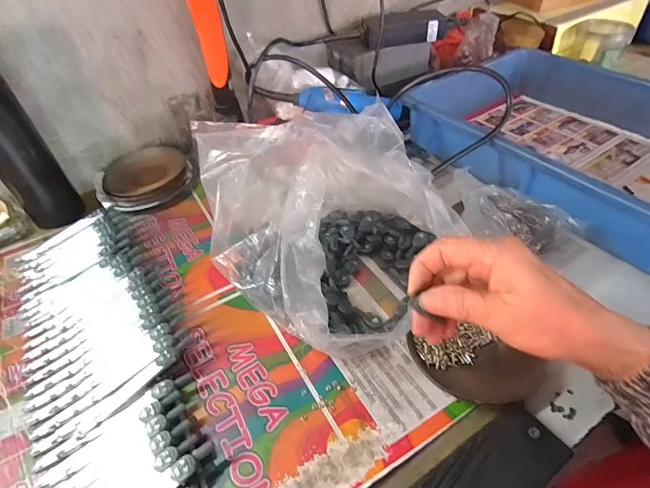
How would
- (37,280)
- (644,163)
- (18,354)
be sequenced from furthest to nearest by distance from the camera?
1. (644,163)
2. (37,280)
3. (18,354)

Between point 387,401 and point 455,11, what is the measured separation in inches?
31.04

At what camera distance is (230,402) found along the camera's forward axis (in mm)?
336

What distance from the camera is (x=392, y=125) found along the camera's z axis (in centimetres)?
49.1

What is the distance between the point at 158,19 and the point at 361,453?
0.576m

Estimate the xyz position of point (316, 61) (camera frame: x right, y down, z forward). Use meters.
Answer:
(-0.014, -0.313, 0.671)

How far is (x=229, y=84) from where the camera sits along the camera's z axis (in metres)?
0.581

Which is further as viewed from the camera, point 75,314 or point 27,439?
point 75,314

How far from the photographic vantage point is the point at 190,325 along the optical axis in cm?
39.5

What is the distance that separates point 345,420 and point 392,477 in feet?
0.172

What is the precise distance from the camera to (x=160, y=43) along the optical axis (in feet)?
1.789

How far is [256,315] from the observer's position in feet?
1.303

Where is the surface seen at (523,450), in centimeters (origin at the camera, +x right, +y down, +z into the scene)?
(14.1, 14.7, 27.8)

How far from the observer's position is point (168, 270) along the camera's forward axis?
1.487 ft

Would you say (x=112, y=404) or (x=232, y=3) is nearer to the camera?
(x=112, y=404)

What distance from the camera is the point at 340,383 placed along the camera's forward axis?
0.340 metres

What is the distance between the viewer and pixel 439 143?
0.554 metres

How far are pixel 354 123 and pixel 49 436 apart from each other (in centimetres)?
43.3

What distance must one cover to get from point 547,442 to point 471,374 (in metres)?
0.069

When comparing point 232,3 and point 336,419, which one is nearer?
point 336,419

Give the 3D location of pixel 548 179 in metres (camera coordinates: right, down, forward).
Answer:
(0.253, -0.074, 0.443)

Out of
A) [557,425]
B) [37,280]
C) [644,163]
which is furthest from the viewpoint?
[644,163]

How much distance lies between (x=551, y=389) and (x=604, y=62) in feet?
2.183
